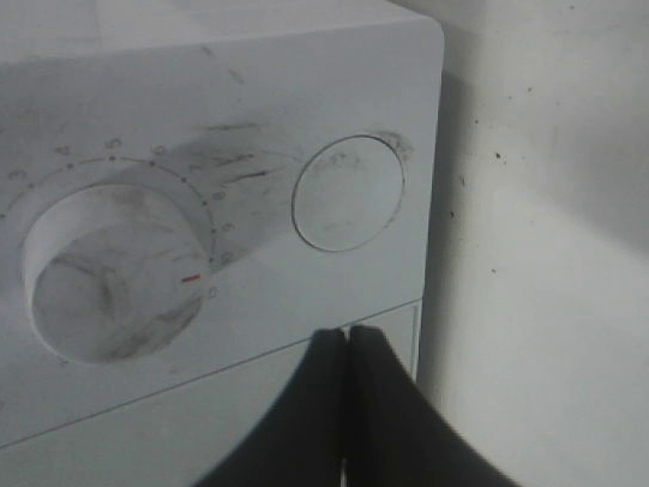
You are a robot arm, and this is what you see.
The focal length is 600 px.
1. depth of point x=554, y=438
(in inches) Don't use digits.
seven inches
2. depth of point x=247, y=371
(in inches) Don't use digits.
seven inches
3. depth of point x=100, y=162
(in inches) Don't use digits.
five inches
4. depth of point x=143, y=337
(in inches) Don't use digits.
five inches
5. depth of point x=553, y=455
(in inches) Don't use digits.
seven inches
